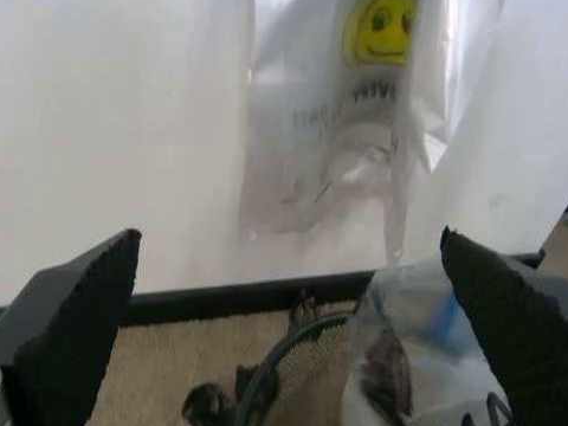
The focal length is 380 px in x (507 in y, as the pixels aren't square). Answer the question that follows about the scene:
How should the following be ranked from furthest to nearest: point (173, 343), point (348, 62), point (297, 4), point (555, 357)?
1. point (173, 343)
2. point (348, 62)
3. point (297, 4)
4. point (555, 357)

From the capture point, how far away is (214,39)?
1.307 feet

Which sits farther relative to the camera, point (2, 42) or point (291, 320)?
point (291, 320)

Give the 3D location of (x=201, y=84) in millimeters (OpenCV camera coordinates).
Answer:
(-90, -105, 419)

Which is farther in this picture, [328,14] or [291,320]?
[291,320]

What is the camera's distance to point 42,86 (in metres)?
0.37

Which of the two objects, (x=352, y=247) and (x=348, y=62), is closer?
(x=348, y=62)

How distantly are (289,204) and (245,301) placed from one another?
219 mm

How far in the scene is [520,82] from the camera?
0.55 meters

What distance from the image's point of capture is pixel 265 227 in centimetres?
43.5

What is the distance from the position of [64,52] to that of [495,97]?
532mm

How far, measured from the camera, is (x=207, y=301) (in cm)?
58.8

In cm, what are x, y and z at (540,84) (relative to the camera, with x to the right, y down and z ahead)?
(35.3, -13.2, 55.9)

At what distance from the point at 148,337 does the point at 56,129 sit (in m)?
0.27

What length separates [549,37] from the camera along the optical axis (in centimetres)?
52.2

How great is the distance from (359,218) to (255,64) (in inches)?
11.94

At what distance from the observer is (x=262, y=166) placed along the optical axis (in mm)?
393

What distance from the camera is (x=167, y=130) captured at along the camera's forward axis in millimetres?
433

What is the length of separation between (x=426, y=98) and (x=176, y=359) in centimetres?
41.9

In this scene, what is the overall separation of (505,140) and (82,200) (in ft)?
1.96

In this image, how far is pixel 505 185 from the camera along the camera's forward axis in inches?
25.74

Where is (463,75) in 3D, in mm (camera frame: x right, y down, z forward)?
(154, -89, 346)

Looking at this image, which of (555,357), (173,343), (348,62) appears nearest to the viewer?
(555,357)
